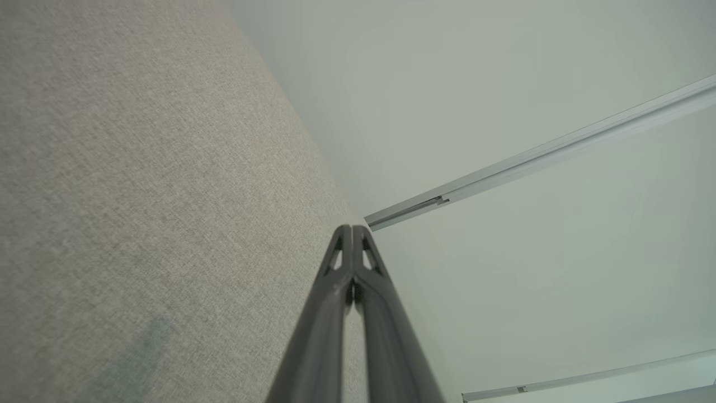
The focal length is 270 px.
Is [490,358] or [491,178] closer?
[491,178]

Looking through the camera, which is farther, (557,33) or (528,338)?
(528,338)

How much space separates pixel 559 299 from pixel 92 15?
122.9 cm

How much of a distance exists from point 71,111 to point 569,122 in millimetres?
847

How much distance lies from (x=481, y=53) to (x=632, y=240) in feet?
2.389

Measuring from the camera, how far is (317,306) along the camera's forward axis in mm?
70

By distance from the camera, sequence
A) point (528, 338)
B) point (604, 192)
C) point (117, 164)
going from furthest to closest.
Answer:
point (528, 338)
point (604, 192)
point (117, 164)

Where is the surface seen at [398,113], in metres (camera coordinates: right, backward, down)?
(0.097, -0.678, -0.245)

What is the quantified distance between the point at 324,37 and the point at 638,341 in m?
1.439

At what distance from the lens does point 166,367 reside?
0.135 metres

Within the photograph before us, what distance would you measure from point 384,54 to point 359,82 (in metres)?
0.082

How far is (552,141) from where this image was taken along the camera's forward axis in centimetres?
67.3

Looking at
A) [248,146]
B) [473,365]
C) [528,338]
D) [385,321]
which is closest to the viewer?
[385,321]

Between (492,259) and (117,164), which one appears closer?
(117,164)

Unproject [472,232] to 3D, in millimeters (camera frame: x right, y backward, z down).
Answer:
(347, -839, 60)

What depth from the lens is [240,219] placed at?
21.3cm

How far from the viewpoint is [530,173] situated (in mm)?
728

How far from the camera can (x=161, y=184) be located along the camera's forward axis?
0.547ft

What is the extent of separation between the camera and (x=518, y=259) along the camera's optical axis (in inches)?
34.18

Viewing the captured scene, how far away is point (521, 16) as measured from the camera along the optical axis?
550 millimetres

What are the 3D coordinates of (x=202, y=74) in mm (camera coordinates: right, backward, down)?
(-141, -241, -124)

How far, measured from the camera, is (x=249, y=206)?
22.6 centimetres

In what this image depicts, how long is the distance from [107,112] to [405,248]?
0.821 meters
